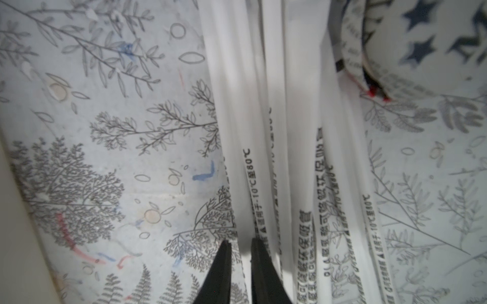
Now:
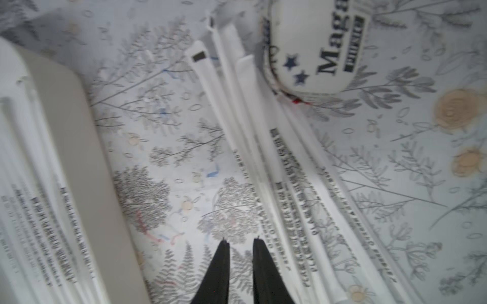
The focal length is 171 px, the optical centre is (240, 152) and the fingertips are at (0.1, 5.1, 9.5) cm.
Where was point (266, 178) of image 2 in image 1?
[288, 200]
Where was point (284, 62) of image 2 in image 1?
[408, 9]
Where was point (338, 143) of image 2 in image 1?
[391, 165]
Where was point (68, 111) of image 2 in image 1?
out of view
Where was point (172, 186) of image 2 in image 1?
[129, 184]
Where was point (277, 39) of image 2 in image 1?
out of view
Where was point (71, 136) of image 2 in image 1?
out of view
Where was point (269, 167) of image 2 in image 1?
[296, 184]
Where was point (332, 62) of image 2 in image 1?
[477, 38]
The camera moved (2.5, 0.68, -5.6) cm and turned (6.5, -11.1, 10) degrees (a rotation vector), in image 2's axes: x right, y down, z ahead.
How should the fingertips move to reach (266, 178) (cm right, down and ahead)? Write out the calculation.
Same point in image 1: (288, 200)
Lens distortion: small
Corrected for the turn = (288, 200) rotated by (-6.5, 11.1, -10) degrees = (340, 213)
Shift in x = 340 - 266 = 74 px
Pixels from centre = 340 - 240 = 100 px
Depth = (focal length × move right - pixels from centre × move ahead) / shift = (171 × 2.5 - 100 × (-5.6)) / 74 = (427.5 - (-560)) / 74 = 987.5 / 74 = 13.3 cm
Right of the camera = (x - centre x) × depth / focal length = (266 - 240) × 13.3 / 171 = 2.0 cm
Down from the camera = (y - centre y) × depth / focal length = (178 - 152) × 13.3 / 171 = 2.0 cm
Offset = (right, down, depth) - fingertips = (2.0, 2.0, 13.3) - (0.1, 5.1, 9.5) = (1.9, -3.1, 3.8) cm
Between the fingers? no
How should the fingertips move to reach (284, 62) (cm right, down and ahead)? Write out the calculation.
Same point in image 1: (408, 9)
Lens distortion: small
Corrected for the turn = (408, 9) rotated by (-6.5, 11.1, -10) degrees = (432, -19)
Shift in x = 432 - 284 = 148 px
Pixels from centre = 432 - 240 = 192 px
Depth = (focal length × move right - pixels from centre × move ahead) / shift = (171 × 2.5 - 192 × (-5.6)) / 148 = (427.5 - (-1075.2)) / 148 = 1502.7 / 148 = 10.2 cm
Right of the camera ≈ 2.6 cm
Down from the camera ≈ -5.0 cm
Offset = (right, down, depth) - fingertips = (2.6, -5.0, 10.2) - (0.1, 5.1, 9.5) = (2.5, -10.1, 0.7) cm
Between the fingers? no
